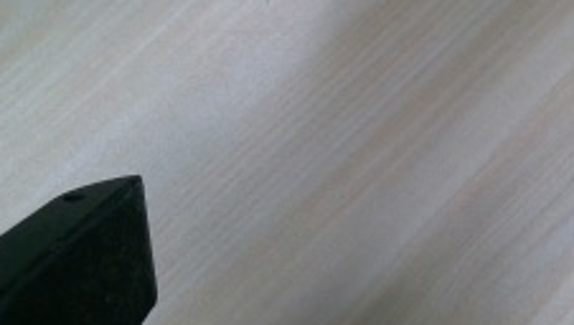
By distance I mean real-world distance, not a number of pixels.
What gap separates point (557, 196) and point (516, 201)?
0.49 inches

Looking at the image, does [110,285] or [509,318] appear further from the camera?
[509,318]

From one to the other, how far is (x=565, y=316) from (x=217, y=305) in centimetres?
9.5

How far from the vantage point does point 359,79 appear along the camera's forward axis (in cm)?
16.2

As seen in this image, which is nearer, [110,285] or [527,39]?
[110,285]

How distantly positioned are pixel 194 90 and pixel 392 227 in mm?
68

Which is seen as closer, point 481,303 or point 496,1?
point 481,303

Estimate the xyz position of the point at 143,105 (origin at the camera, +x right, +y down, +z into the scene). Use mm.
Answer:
(-39, -16, 164)

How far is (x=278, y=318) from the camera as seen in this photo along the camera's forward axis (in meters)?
0.146

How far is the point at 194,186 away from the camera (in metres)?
0.157

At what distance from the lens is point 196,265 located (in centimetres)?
15.1

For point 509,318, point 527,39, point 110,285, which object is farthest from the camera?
point 527,39

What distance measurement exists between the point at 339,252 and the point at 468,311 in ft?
0.128

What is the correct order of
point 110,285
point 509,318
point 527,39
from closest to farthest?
point 110,285
point 509,318
point 527,39

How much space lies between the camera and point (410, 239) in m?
0.149

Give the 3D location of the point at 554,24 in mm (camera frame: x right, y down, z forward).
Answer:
(84, -44, 164)

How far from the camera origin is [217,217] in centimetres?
15.4

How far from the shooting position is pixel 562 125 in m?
0.155

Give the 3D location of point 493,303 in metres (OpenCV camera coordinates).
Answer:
(0.057, 0.039, 0.143)

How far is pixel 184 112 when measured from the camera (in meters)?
0.163

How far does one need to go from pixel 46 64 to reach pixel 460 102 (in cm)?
11.8

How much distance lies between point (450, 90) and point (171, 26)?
84 millimetres

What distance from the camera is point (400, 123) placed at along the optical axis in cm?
15.8
